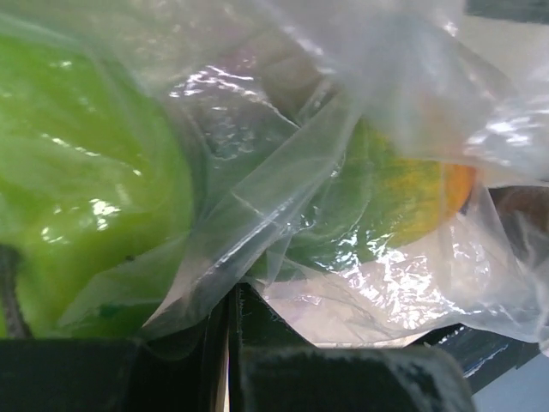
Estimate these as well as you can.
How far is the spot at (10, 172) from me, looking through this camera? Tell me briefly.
Looks like 84 millimetres.

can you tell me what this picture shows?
a close-up of shiny green produce, one piece turning orange at one end, in clear plastic bags with dark gripper parts along the bottom edge.

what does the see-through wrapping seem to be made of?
thin clear plastic

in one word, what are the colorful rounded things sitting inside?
bag

